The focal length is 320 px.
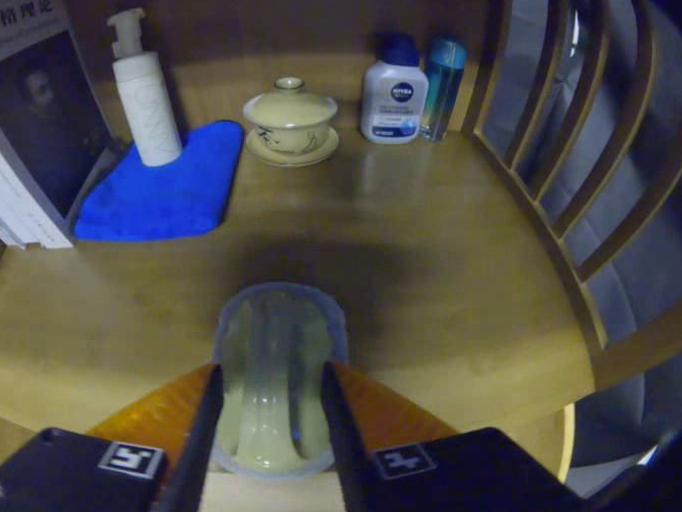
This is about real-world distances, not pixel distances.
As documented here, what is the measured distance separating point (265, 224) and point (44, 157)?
204 millimetres

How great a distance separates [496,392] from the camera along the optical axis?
17.6 centimetres

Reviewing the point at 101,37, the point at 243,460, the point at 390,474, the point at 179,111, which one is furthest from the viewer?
the point at 179,111

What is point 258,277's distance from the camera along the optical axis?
0.22 m

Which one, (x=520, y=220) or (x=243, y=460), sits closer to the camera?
(x=243, y=460)

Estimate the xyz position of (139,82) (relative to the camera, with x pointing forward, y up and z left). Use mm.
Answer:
(199, 173, 166)

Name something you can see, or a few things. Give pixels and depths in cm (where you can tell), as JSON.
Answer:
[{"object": "worktop", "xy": [432, 256], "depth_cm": 24.0}, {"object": "clear glass cup", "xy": [276, 367]}]

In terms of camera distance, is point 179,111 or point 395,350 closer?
point 395,350

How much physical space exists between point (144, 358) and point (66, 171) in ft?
0.67

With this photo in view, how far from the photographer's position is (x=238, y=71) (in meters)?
0.25

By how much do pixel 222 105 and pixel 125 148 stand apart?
0.13m

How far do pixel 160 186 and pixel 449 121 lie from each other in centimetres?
33.2

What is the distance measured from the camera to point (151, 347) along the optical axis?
0.573ft

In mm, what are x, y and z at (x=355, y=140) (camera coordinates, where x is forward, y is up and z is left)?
(330, 142, -19)

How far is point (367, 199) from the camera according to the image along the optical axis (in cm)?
27.3

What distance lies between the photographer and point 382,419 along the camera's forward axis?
9.7 cm

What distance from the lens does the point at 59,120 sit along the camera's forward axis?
0.18 m

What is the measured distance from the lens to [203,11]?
18.2cm
